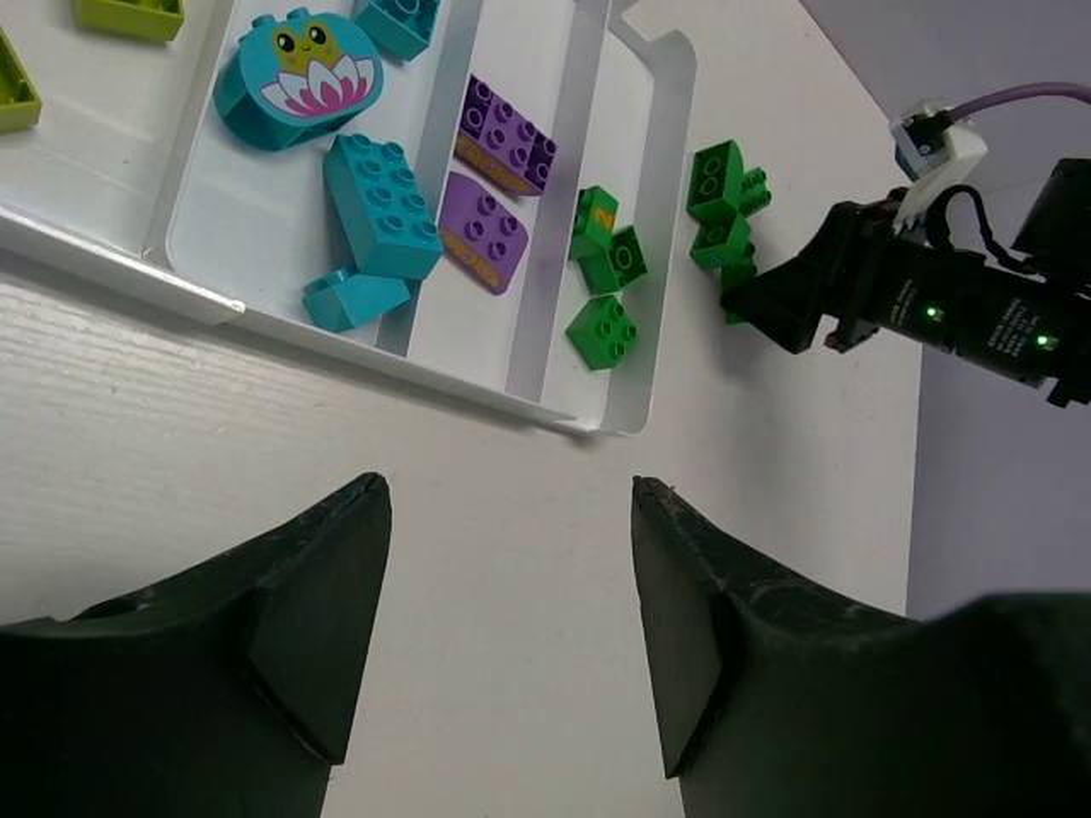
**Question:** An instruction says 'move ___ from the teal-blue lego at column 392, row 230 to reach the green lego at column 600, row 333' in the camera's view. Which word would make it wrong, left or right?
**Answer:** left

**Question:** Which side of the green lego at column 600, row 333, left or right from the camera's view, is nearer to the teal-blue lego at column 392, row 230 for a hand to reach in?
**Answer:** left

